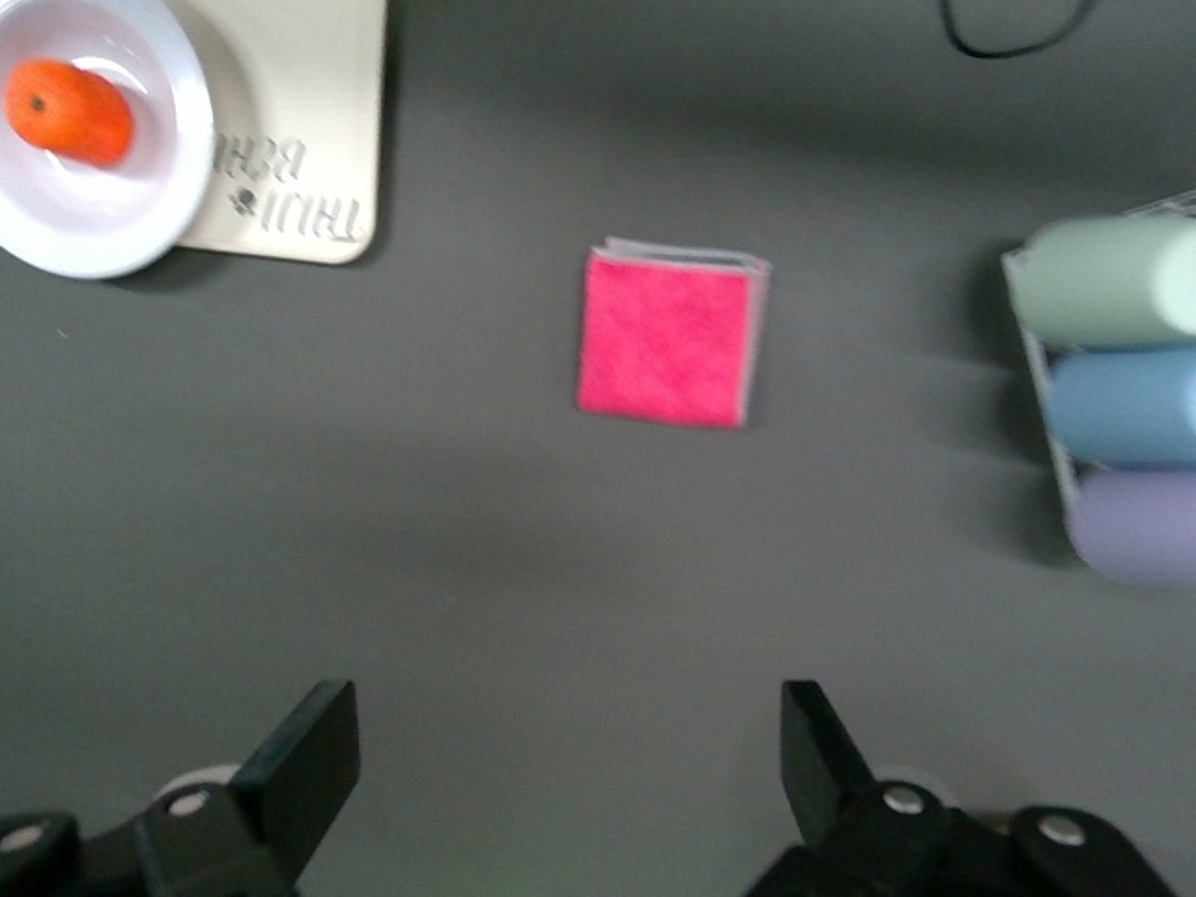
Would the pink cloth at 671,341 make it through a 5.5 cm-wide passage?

no

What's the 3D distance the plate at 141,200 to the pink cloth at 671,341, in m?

Around 0.420 m, point to point.

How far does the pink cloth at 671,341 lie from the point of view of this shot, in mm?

Approximately 511 mm.

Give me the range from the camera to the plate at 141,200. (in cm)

About 54.9 cm from the camera.

